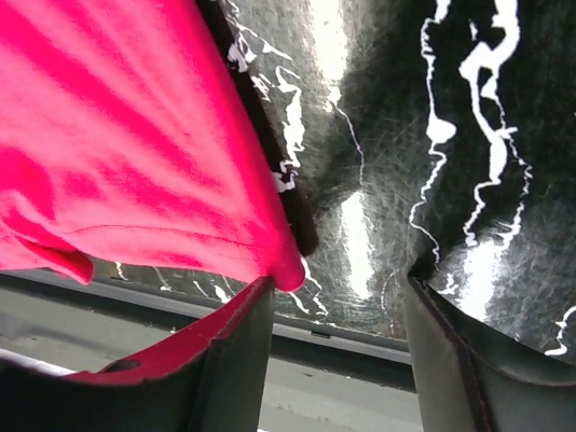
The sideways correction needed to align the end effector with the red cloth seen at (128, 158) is 68 millimetres to the left.
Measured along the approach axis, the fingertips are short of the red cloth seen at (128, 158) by 26 millimetres.
